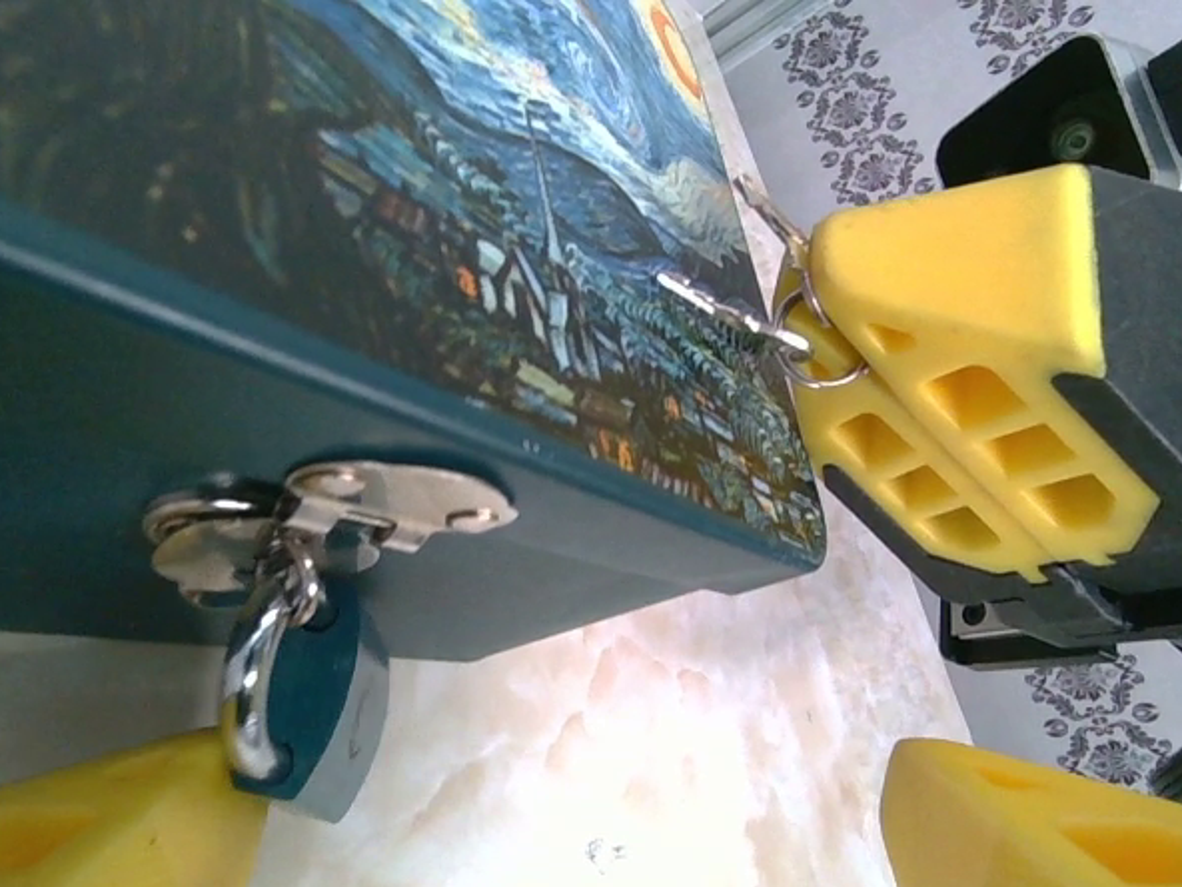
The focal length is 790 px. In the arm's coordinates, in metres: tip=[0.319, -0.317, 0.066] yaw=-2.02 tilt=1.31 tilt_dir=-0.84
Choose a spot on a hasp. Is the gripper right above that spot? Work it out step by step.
Hasp: pixel (372, 500)
Going straight down, the gripper lands at: (301, 831)
Gap right in the image ≈ -0.044 m (measured parallel to the ground, though from here the point appears right of the landing spot)
Gap up in the image ≈ 0.010 m
Image right, in the arm's axes = (cos(yaw), sin(yaw)) = (cos(-2.02), sin(-2.02)) = (-0.434, -0.901)
Image up, in the arm's axes = (-sin(yaw), cos(yaw)) = (0.901, -0.434)
Move = gap right × image right + gap up × image up = -0.044 × (-0.434, -0.901) + 0.010 × (0.901, -0.434) = (0.028, 0.035) m
Goal = tip + move = (0.319, -0.317) + (0.028, 0.035) = (0.347, -0.282) m
Distance to move = √(0.028² + 0.035²) = 0.045 m
Lined up (within 0.02 m)? 0.045 ≥ 0.02, so no
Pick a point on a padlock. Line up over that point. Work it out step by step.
Padlock: pixel (312, 700)
Going straight down, the gripper lands at: (301, 831)
Gap right in the image ≈ -0.025 m
Gap up in the image ≈ 0.004 m
Image right, in the arm's axes = (cos(yaw), sin(yaw)) = (cos(-2.02), sin(-2.02)) = (-0.434, -0.901)
Image up, in the arm's axes = (-sin(yaw), cos(yaw)) = (0.901, -0.434)
Move = gap right × image right + gap up × image up = -0.025 × (-0.434, -0.901) + 0.004 × (0.901, -0.434) = (0.014, 0.021) m
Goal = tip + move = (0.319, -0.317) + (0.014, 0.021) = (0.333, -0.296) m
Distance to move = √(0.014² + 0.021²) = 0.025 m
Lined up before the move (within 0.02 m)? 0.025 ≥ 0.02, so no
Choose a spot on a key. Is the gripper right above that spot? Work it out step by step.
Key: pixel (717, 304)
Going straight down, the gripper lands at: (301, 831)
Gap right in the image ≈ -0.004 m
Gap up in the image ≈ 0.060 m
Image right, in the arm's axes = (cos(yaw), sin(yaw)) = (cos(-2.02), sin(-2.02)) = (-0.434, -0.901)
Image up, in the arm's axes = (-sin(yaw), cos(yaw)) = (0.901, -0.434)
Move = gap right × image right + gap up × image up = -0.004 × (-0.434, -0.901) + 0.060 × (0.901, -0.434) = (0.056, -0.022) m
Goal = tip + move = (0.319, -0.317) + (0.056, -0.022) = (0.375, -0.339) m
Distance to move = √(0.056² + (-0.022)²) = 0.060 m
Lined up (within 0.02 m)? 0.060 ≥ 0.02, so no
